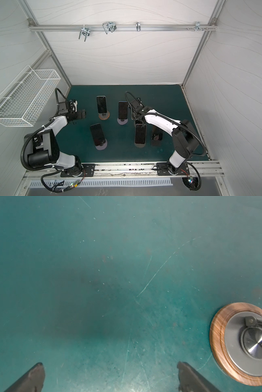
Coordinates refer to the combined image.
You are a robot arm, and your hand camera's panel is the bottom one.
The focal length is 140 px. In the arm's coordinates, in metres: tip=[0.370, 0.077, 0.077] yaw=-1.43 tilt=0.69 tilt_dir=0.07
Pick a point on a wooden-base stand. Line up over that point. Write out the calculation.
Wooden-base stand: pixel (246, 343)
Where the gripper would land: (107, 356)
Error right in the picture ≈ 0.165 m
Error up in the picture ≈ 0.011 m
Picture right, in the arm's axes = (cos(yaw), sin(yaw)) = (cos(-1.43), sin(-1.43)) = (0.140, -0.990)
Picture up, in the arm's axes = (-sin(yaw), cos(yaw)) = (0.990, 0.140)
Move = error right * picture right + error up * picture up = 0.165 * (0.140, -0.990) + 0.011 * (0.990, 0.140) = (0.034, -0.162) m
New position = tip + move = (0.370, 0.077) + (0.034, -0.162) = (0.404, -0.085) m
Length of the move = sqrt(0.034^2 + (-0.162)^2) = 0.166 m
Lined up before the move (within 0.02 m)? 0.166 >= 0.02, so no
